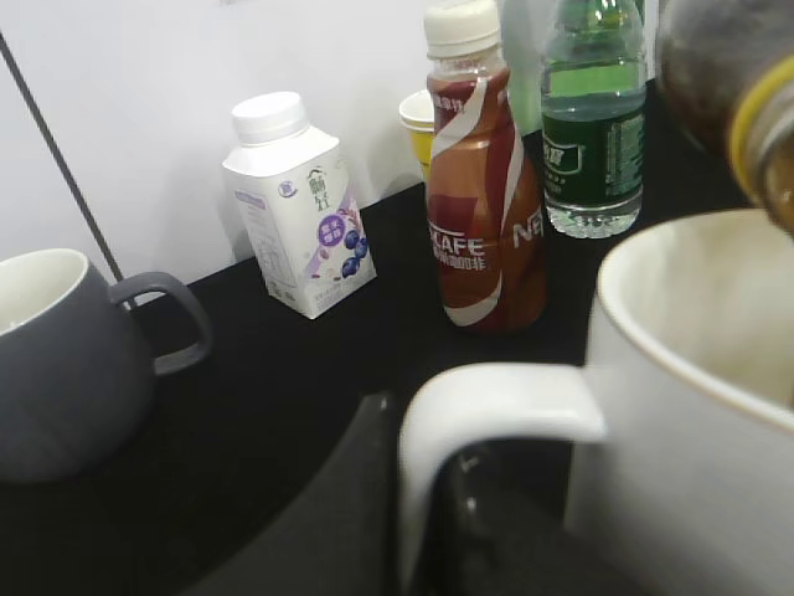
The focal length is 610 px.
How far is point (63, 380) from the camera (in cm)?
26.7
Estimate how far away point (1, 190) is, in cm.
34.3
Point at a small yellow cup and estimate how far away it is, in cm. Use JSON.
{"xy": [419, 118], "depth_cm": 39.0}
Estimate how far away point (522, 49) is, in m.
0.493
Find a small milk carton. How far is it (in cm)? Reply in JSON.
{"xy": [298, 205], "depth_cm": 33.1}
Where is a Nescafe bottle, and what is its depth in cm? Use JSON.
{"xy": [481, 186], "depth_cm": 27.9}
